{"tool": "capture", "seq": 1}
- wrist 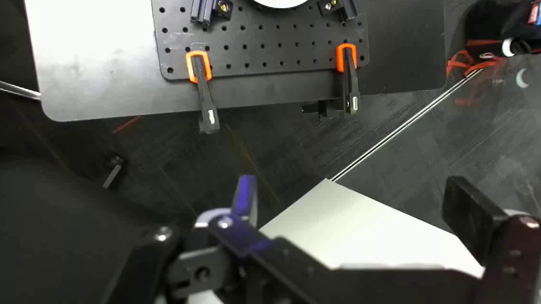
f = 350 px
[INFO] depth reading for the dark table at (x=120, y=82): 45.2 cm
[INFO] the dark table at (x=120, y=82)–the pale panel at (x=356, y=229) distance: 78.4 cm
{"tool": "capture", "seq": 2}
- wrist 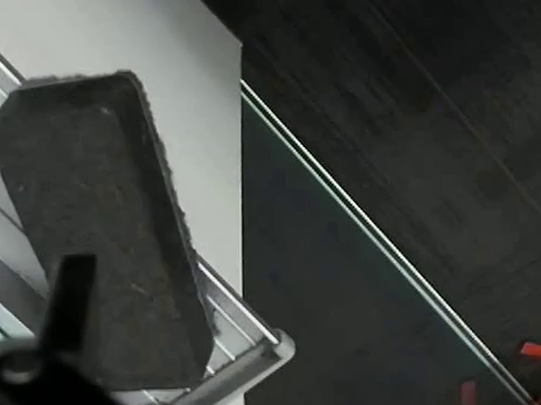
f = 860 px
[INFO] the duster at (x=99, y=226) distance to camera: 30.1 cm
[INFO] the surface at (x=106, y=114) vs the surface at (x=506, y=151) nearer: the surface at (x=106, y=114)
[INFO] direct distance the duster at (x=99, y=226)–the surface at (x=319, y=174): 122.9 cm
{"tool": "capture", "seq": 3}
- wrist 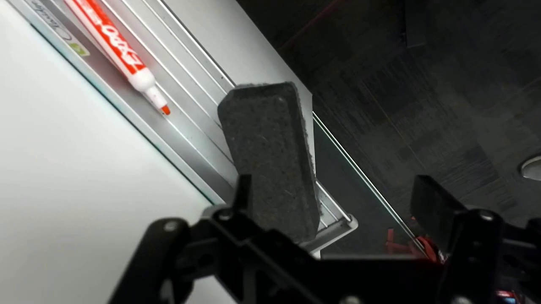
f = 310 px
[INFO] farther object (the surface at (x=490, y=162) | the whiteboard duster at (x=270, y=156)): the surface at (x=490, y=162)
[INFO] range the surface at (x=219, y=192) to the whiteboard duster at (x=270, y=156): 6.0 cm
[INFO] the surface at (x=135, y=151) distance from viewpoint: 21.6 cm
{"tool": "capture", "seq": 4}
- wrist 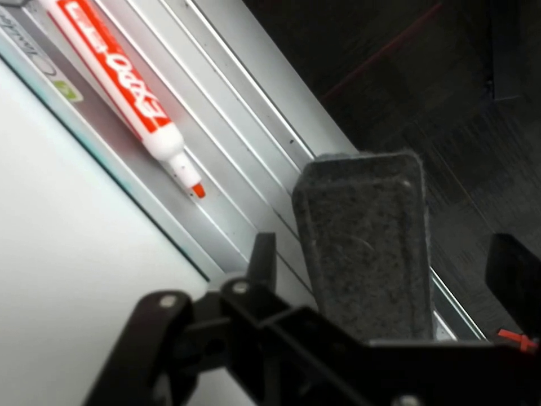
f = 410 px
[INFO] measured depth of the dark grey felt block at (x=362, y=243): 16.7 cm
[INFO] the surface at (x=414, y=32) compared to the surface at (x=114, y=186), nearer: the surface at (x=114, y=186)
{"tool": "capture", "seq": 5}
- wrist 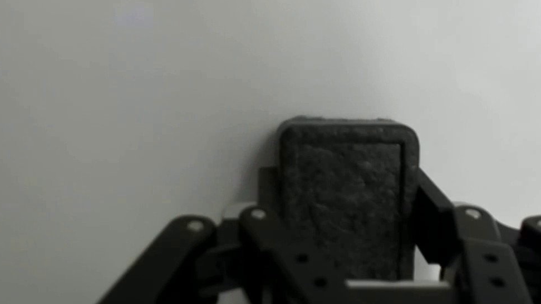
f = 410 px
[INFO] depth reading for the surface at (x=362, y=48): 17.5 cm
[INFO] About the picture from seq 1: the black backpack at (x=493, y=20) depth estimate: 152.9 cm
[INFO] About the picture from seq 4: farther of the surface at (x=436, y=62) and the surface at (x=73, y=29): the surface at (x=436, y=62)
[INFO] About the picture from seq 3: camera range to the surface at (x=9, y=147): 15.3 cm
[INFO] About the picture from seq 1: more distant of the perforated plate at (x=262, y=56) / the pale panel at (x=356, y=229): the pale panel
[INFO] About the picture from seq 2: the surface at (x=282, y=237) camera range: 156.7 cm
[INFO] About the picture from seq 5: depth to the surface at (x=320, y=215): 14.8 cm
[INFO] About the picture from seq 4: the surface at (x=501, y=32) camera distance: 108.3 cm
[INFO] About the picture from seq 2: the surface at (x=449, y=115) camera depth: 148.6 cm
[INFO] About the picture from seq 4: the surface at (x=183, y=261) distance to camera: 19.1 cm
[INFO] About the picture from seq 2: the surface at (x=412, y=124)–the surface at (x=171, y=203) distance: 122.3 cm
